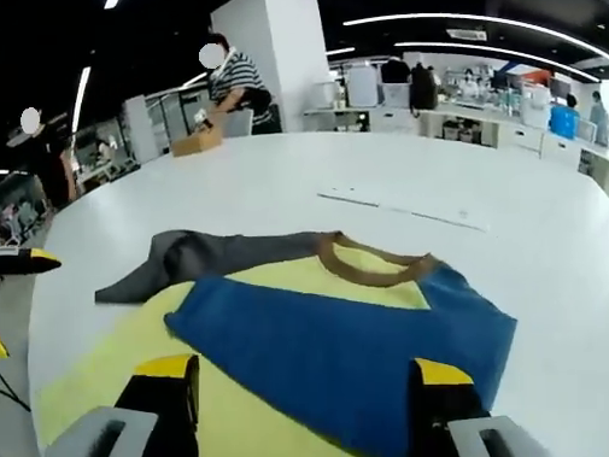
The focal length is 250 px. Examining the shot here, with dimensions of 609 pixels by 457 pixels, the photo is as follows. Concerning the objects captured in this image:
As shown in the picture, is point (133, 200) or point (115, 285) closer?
point (115, 285)

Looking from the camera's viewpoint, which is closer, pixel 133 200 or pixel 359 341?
pixel 359 341

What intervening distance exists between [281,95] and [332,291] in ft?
8.995

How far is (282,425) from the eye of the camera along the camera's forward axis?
0.137 meters

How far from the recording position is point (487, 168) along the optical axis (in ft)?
1.654

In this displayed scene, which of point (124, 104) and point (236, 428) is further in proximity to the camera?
point (124, 104)

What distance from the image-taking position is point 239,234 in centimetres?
38.2

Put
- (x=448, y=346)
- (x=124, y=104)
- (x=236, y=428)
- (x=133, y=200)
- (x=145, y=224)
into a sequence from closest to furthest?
(x=236, y=428)
(x=448, y=346)
(x=145, y=224)
(x=133, y=200)
(x=124, y=104)

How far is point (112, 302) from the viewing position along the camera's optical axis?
273 mm

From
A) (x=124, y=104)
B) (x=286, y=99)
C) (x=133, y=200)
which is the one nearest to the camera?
(x=133, y=200)

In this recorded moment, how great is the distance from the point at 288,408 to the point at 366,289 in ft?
0.437

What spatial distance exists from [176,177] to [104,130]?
5450 millimetres

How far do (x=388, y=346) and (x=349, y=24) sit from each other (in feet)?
19.112

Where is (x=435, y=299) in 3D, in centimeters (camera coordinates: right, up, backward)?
(12.2, -6.4, -20.8)

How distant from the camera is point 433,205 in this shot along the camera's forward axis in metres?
0.376

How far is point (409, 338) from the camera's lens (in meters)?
0.179

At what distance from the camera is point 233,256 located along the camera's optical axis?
0.326 metres

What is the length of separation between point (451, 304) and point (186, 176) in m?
0.841

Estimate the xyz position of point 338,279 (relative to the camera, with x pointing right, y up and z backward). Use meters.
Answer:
(0.035, -0.052, -0.259)

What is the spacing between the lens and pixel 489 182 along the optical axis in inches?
16.96

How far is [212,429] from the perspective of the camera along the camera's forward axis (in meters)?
0.133

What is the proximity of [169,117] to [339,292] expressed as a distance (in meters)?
6.203

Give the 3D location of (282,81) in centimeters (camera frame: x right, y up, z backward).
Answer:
(-22.6, 160.8, -245.5)
